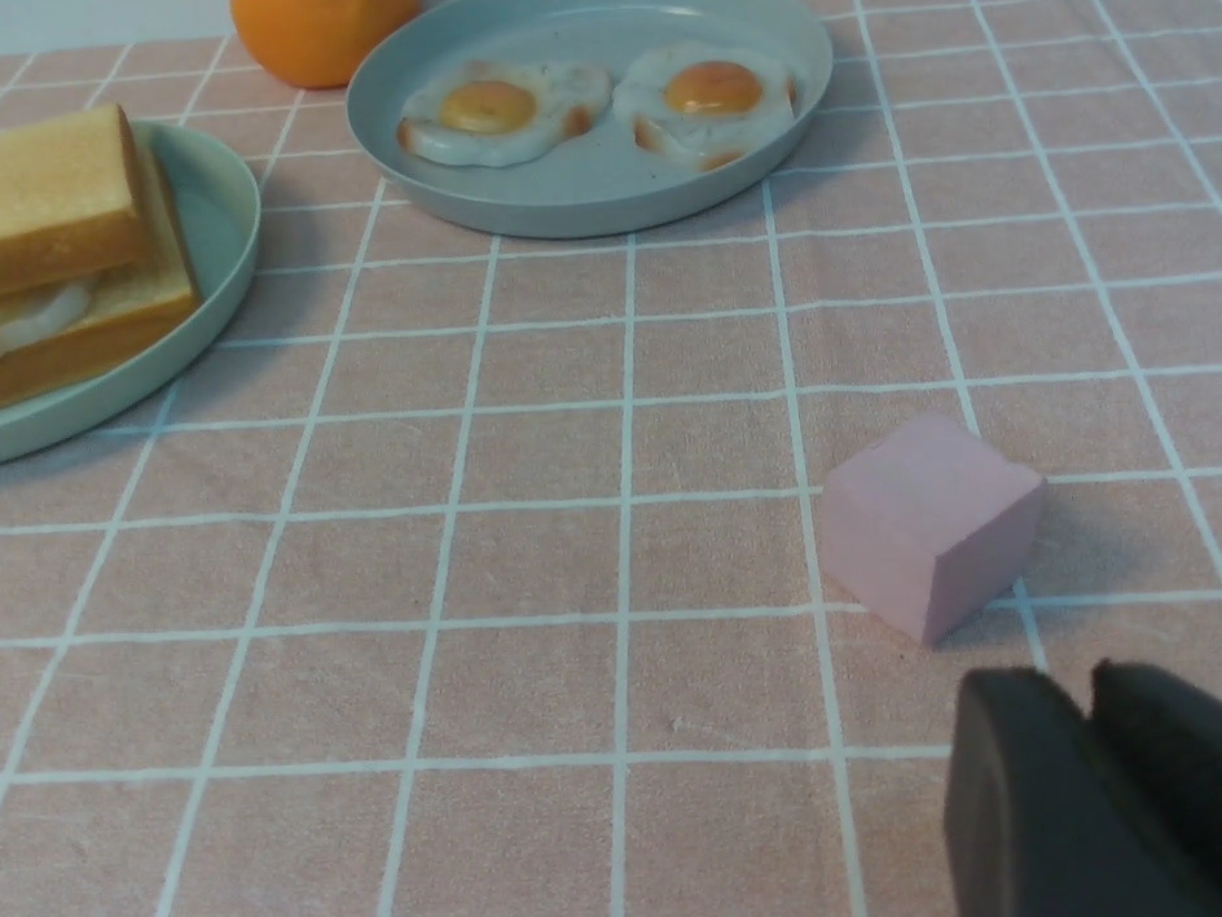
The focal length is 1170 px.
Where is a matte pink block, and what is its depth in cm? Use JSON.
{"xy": [930, 500], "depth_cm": 26.0}
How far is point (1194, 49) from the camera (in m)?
0.467
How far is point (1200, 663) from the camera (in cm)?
26.8
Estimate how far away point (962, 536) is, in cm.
25.3
